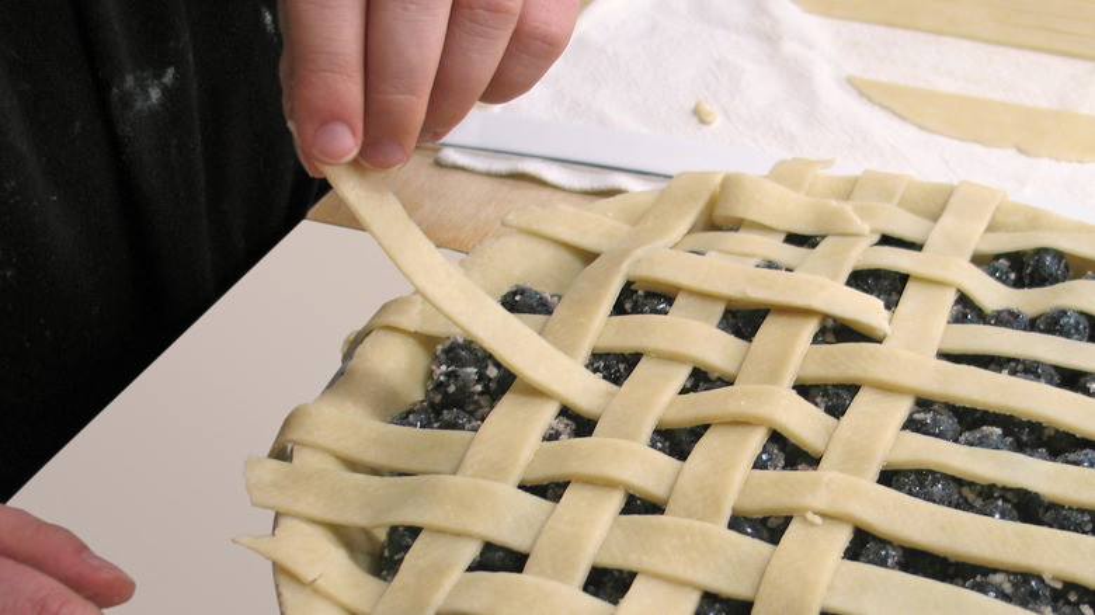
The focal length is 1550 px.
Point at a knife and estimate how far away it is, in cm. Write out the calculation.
Position in the image: (602, 146)
Opposite edges: (451, 132), (785, 157)
Size in the image = √((785 - 451)² + (157 - 132)²) = 335 px
Physical size ≈ 13.0 cm
Depth = focal length · physical size / size in the image = 1550 · 13.0 / 335 = 60.1 cm
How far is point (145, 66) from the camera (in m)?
0.51
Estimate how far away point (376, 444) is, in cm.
40.7
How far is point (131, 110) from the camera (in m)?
0.51
